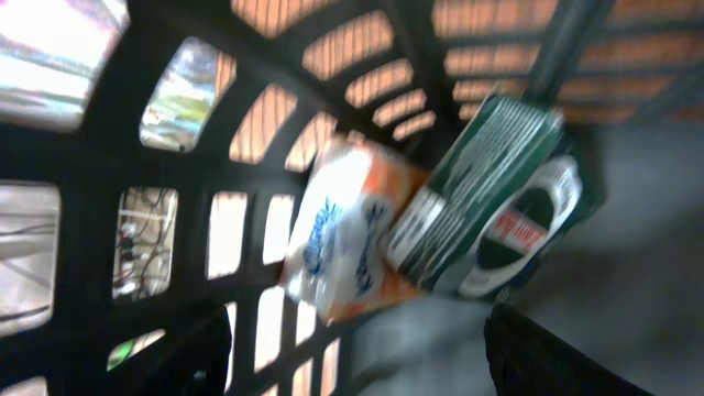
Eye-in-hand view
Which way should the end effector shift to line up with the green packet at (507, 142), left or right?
Right, that's it.
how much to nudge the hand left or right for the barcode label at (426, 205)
I'd say 2.3 centimetres to the right.
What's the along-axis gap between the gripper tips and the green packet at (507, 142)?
Estimated 3.3 centimetres.
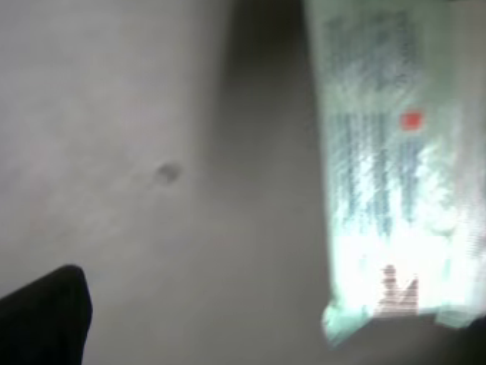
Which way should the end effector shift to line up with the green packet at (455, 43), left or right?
Right, that's it.
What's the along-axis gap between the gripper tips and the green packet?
Estimated 4.4 centimetres.
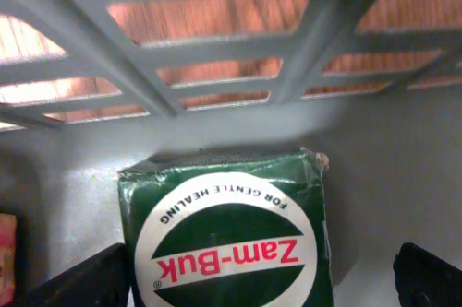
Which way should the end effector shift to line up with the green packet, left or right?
Left, that's it.
